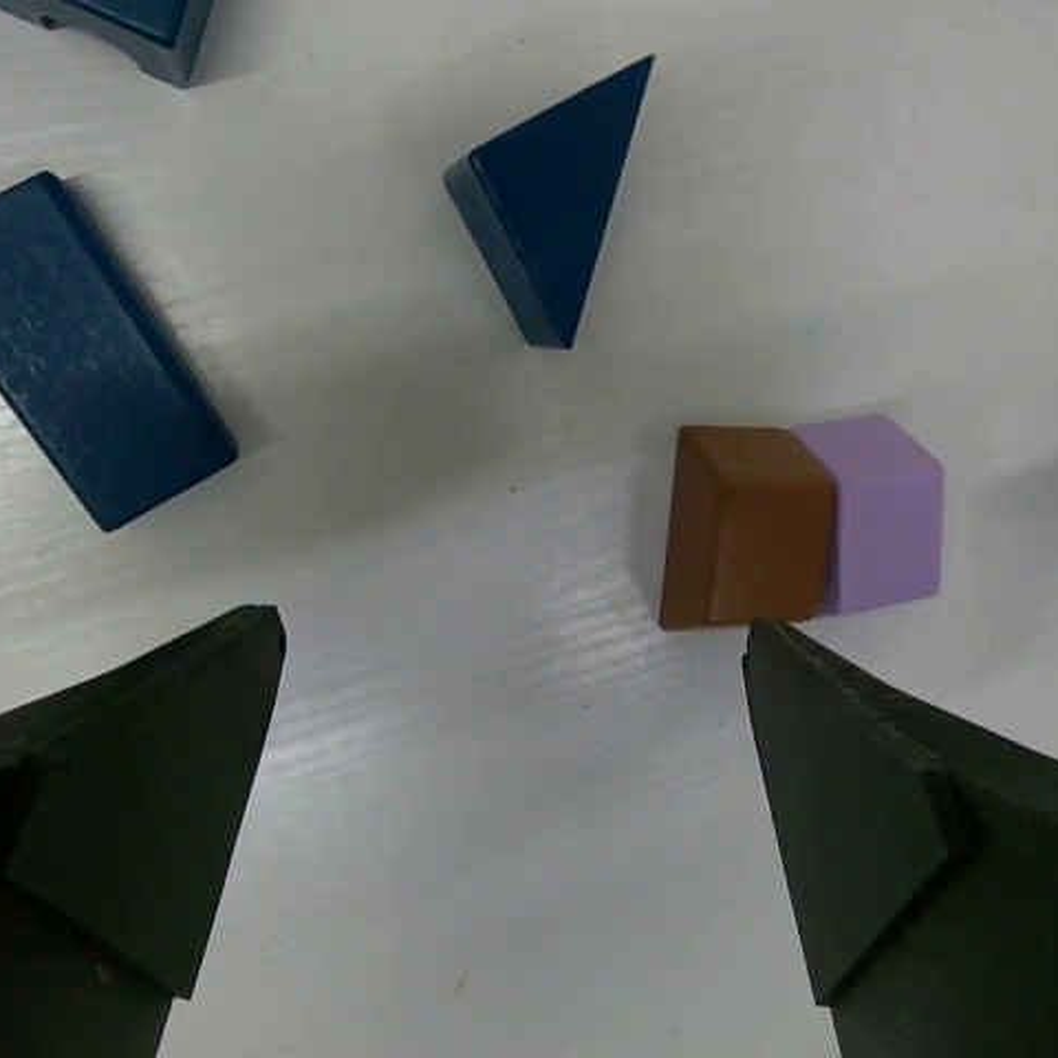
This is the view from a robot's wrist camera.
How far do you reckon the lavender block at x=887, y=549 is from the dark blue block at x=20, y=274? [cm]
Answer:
approx 19 centimetres
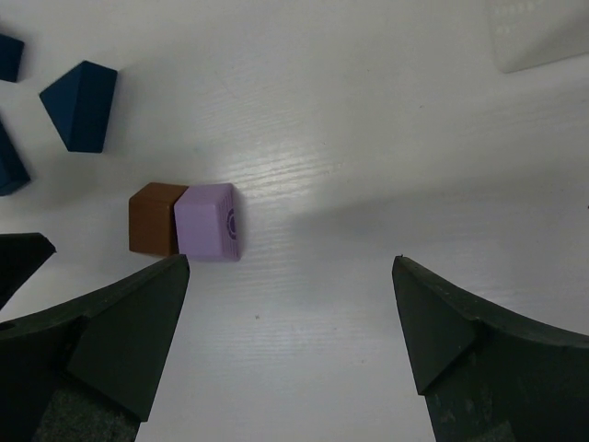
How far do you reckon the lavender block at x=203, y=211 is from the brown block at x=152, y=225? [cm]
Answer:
approx 4 centimetres
